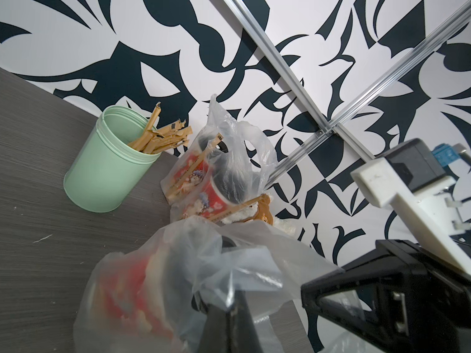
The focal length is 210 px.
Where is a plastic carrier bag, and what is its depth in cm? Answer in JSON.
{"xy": [224, 179], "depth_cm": 40.6}
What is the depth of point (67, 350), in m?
0.248
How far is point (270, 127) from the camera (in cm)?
77.4
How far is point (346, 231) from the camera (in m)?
0.703
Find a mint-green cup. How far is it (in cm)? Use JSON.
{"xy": [108, 169], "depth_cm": 32.3}
